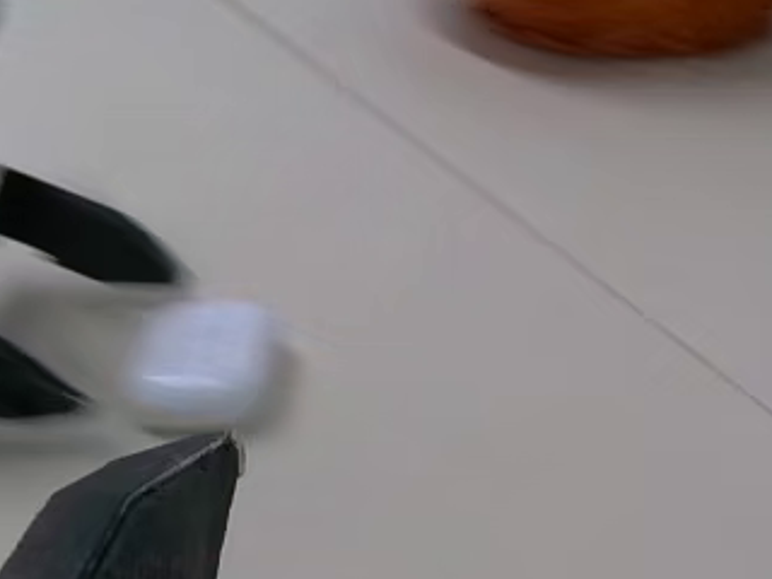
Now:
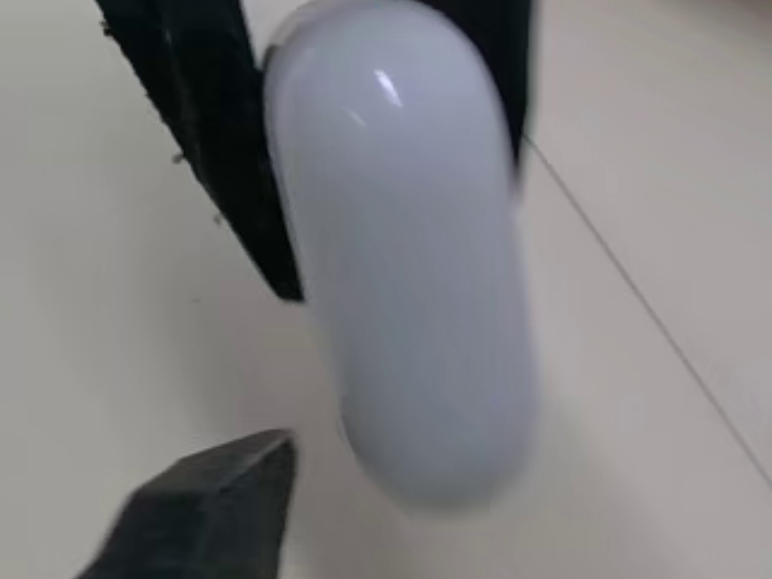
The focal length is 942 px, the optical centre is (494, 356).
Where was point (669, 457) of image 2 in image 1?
[666, 404]
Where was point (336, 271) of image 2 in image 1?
moved
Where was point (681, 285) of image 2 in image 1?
[664, 288]
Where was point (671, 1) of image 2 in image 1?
[632, 102]
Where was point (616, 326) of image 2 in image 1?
[609, 327]
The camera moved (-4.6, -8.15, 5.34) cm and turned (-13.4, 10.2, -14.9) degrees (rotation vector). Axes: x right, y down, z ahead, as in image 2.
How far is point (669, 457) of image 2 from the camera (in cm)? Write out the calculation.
Match in image 1: (666, 404)
Lens distortion: small
Without the rotation = (666, 404) rotated by (13.4, -10.2, 14.9) degrees = (509, 206)
Parallax in y = 206 - 457 = -251 px
Pixels from centre = 206 - 356 = -150 px
Depth = (focal length * move down - pixels from centre * move ahead) / parallax = (942 * (-8.15) - (-150) * 5.34) / (-251) = (-7677.3 - (-801)) / (-251) = -6876.3 / (-251) = 27.4 cm
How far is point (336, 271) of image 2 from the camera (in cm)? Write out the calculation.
Match in image 1: it moved, so can't triangulate
Estimated depth: about 9.0 cm
